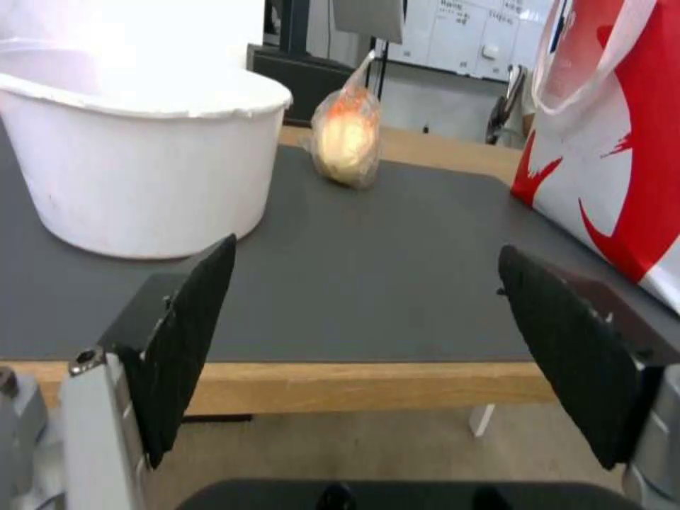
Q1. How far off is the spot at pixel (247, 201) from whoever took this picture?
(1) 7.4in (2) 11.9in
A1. (2) 11.9in

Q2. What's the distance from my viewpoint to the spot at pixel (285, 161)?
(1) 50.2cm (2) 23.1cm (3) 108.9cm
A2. (1) 50.2cm

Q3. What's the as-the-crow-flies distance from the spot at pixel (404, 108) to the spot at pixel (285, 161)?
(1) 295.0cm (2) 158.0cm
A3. (1) 295.0cm

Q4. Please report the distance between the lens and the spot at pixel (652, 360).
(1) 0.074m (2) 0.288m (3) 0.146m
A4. (1) 0.074m

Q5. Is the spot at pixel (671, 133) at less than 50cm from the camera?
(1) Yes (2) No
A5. (1) Yes

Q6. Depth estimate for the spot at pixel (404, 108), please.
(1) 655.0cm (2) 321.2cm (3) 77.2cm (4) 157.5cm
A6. (2) 321.2cm

